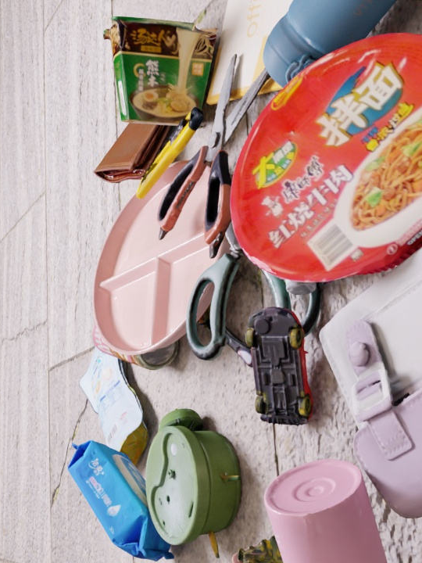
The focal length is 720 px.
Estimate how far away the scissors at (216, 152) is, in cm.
72.0
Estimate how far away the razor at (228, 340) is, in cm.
73.8
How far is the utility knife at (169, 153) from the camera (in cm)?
78.9
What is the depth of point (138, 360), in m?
0.857
